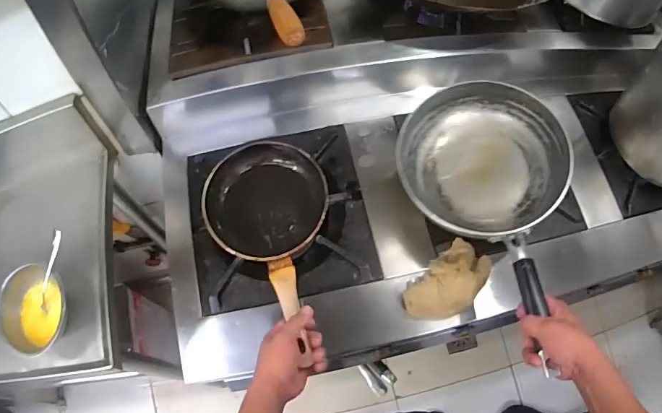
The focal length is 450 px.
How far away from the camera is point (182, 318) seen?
2.324 feet

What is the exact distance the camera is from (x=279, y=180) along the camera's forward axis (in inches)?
57.07

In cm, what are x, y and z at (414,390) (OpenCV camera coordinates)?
(26.8, 61.8, 138.3)

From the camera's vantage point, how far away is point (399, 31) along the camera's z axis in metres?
0.839

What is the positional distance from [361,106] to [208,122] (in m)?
0.312

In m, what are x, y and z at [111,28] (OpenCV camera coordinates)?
(-0.378, -0.300, 0.645)

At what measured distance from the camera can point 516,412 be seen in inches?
49.05

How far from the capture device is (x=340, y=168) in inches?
31.81

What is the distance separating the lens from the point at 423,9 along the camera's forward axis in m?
0.915

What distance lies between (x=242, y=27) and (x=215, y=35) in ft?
0.178

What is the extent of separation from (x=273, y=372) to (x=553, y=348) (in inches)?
14.01

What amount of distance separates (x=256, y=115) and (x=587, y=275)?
2.869ft

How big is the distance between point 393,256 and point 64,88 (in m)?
0.618

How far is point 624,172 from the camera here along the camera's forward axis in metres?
0.807

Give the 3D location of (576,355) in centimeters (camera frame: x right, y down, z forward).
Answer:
(28.8, 17.7, 44.8)

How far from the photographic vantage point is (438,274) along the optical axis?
26.36 inches

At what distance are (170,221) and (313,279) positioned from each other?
0.289m

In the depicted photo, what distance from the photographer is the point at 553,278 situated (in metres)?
0.977
